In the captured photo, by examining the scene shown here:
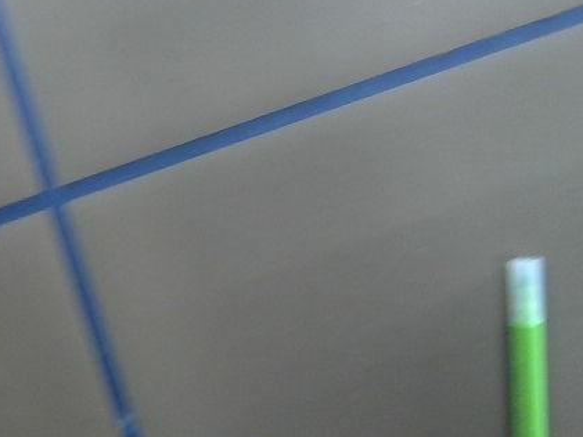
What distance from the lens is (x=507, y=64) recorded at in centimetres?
37.7

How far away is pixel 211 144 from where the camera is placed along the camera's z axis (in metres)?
0.37

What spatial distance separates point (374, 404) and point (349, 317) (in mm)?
53

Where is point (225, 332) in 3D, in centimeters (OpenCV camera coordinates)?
(-3.8, 6.6, 37.1)

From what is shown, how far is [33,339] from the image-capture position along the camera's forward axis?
1.193 ft

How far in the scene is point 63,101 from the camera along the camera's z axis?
0.36 m

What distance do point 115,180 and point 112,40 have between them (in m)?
0.08

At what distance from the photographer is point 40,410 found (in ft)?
1.20

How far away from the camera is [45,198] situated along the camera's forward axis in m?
0.36

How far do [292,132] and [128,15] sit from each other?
4.55 inches

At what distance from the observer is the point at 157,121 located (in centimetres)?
36.5

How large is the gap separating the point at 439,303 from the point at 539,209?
0.08m

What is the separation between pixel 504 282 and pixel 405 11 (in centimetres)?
16.6

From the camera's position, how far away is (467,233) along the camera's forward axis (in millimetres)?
378

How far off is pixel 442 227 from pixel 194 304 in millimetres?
150

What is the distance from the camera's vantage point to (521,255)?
0.38m

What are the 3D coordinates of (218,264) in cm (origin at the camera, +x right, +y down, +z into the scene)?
(-4.2, 2.7, 37.0)

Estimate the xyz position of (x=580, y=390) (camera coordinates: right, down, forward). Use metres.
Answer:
(0.167, 0.100, 0.385)
